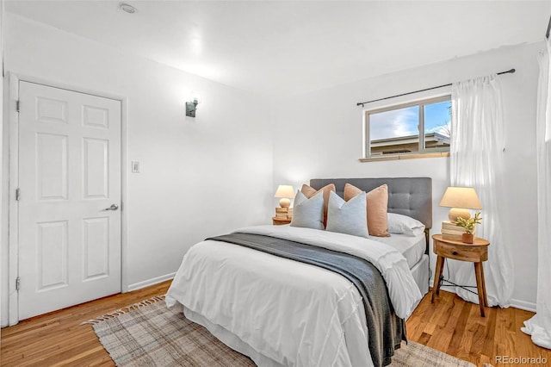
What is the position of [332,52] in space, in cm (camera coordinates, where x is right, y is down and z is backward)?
(60, -137, -292)

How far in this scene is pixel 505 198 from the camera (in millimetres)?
2678

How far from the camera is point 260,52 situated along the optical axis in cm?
293

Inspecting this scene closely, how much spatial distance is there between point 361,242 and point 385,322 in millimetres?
567

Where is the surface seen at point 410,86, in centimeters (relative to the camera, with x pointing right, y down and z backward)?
(159, -114, -328)

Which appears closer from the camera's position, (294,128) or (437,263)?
(437,263)

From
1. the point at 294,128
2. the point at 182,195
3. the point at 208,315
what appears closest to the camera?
the point at 208,315

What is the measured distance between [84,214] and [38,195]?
1.31 ft

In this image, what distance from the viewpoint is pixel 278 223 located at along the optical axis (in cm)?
403

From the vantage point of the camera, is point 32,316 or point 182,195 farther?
point 182,195

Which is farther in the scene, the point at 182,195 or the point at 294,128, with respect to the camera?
the point at 294,128

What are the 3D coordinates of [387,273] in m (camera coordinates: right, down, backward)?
(0.73, 0.59, -1.81)

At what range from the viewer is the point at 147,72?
3.11m

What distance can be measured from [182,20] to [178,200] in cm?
194

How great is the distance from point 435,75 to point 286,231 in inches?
96.1

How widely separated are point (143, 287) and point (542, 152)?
3924 millimetres

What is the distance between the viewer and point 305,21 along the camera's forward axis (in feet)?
7.79

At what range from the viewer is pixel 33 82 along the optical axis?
7.94ft

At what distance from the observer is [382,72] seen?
11.2 feet

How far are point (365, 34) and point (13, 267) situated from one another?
3644 millimetres

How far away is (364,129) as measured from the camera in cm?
368

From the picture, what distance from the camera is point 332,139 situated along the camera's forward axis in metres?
3.93

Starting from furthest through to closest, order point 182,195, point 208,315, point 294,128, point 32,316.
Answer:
point 294,128
point 182,195
point 32,316
point 208,315
